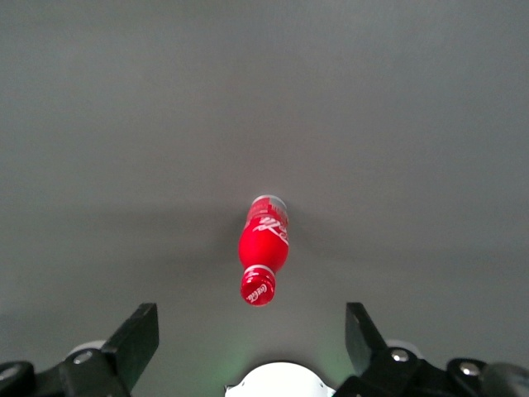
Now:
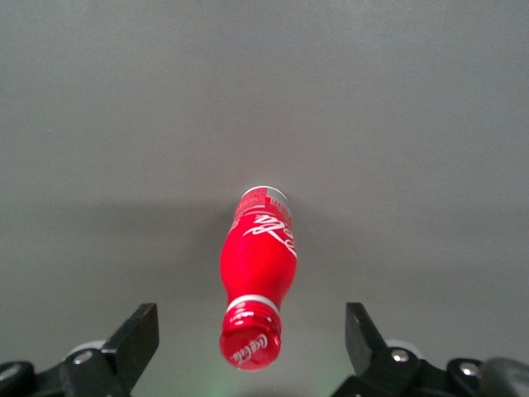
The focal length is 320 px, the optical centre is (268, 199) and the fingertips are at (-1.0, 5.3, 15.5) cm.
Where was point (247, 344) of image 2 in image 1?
[255, 289]
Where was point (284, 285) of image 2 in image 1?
[279, 266]
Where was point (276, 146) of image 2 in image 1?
[275, 165]
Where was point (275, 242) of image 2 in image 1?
[273, 235]
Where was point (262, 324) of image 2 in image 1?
[264, 280]
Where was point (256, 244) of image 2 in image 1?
[260, 237]
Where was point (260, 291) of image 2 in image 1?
[262, 263]
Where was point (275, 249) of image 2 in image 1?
[273, 239]
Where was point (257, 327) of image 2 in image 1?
[261, 281]
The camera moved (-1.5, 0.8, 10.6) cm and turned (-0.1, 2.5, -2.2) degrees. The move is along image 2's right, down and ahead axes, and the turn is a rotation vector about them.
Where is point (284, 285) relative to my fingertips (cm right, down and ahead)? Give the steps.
Same point in image 1: (279, 266)
Lens distortion: small
Without the rotation = (279, 266) rotated by (0.1, -2.5, 2.2) degrees = (262, 265)
Shift in x = 262 − 284 = -22 px
Pixels from centre = 262 − 268 = -6 px
Depth = (focal length × move right − pixels from centre × move ahead) / shift = (320 × (-1.5) − (-6) × 10.6) / (-22) = (-480 − (-63.6)) / (-22) = -416.4 / (-22) = 18.9 cm
Right of the camera = (x − centre x) × depth / focal length = (284 − 268) × 18.9 / 320 = 0.9 cm
Down from the camera = (y − centre y) × depth / focal length = (285 − 199) × 18.9 / 320 = 5.1 cm
Offset = (right, down, depth) − fingertips = (0.9, 5.1, 18.9) − (-1.0, 5.3, 15.5) = (1.9, -0.2, 3.4) cm
Between the fingers? no
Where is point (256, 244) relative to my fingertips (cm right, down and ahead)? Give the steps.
Same point in image 1: (260, 237)
Lens distortion: small, but the parallax is too slight for a reliable depth
Depth ≈ 19.0 cm
Right of the camera = (x − centre x) × depth / focal length = (256 − 268) × 19.0 / 320 = -0.7 cm
Down from the camera = (y − centre y) × depth / focal length = (244 − 199) × 19.0 / 320 = 2.7 cm
Offset = (right, down, depth) − fingertips = (-0.7, 2.7, 19.0) − (-1.0, 5.3, 15.5) = (0.3, -2.6, 3.5) cm
Between the fingers? no
